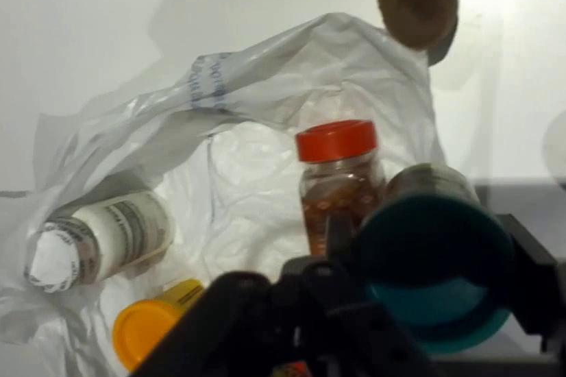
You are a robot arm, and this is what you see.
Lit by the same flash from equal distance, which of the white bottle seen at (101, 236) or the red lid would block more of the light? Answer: the white bottle
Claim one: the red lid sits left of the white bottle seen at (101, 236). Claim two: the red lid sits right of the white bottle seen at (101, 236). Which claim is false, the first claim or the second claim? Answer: the first claim
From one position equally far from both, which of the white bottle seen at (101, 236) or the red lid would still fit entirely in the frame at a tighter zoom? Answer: the red lid
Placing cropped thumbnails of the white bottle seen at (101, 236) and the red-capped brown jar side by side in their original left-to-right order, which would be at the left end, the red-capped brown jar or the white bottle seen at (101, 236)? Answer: the white bottle
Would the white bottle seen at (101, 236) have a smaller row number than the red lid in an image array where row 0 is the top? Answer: no
